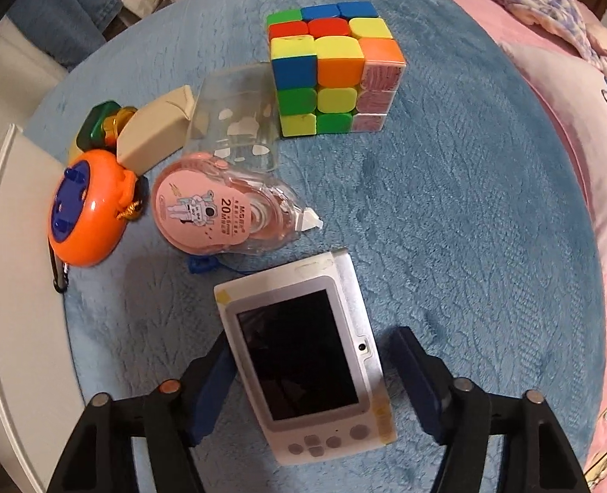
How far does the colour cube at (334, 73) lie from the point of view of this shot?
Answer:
9.0 cm
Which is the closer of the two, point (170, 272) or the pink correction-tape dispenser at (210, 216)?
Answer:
the pink correction-tape dispenser at (210, 216)
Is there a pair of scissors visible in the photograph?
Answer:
No, there is no pair of scissors visible in the photograph.
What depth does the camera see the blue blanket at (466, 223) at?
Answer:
11.5 cm
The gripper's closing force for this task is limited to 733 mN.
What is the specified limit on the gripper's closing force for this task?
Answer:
733 mN
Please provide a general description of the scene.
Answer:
Several small items rest on a textured blue fabric surface, including a multicoloured puzzle cube, a pink tape dispenser, a beige block, an orange rounded object and a pale handheld device with a dark screen. Two black gripper fingers extend into view from the lower edge, on either side of the handheld device. Pink fabric is visible along the right side.
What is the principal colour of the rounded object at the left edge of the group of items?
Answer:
The rounded object is principally orange.
